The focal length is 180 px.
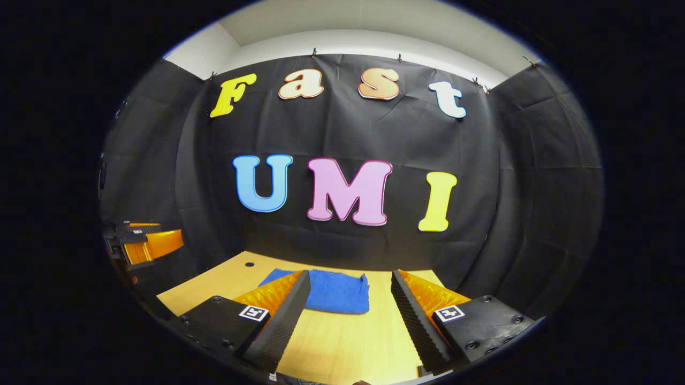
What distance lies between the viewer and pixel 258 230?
855 millimetres

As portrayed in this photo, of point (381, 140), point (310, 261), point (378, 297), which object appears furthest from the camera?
point (310, 261)

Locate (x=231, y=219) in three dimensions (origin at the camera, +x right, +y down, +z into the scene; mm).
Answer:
(-649, 150, 835)

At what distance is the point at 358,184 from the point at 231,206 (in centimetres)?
70.5

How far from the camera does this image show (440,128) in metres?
0.670

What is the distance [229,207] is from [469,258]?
1.419 meters

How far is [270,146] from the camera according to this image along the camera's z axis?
752 millimetres

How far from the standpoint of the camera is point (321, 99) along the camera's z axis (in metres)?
0.705

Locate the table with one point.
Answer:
(342, 347)

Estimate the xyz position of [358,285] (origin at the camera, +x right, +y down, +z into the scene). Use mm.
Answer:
(64, 446, 666)

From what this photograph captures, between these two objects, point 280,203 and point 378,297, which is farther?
point 280,203

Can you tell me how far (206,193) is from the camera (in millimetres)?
787

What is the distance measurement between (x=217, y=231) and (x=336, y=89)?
3.729 feet

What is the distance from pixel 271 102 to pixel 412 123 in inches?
28.29

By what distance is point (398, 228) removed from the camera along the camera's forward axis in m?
0.757

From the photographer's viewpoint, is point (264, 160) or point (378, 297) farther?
point (264, 160)

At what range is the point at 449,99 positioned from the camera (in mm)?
645

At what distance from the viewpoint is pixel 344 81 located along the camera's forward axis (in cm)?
68.9
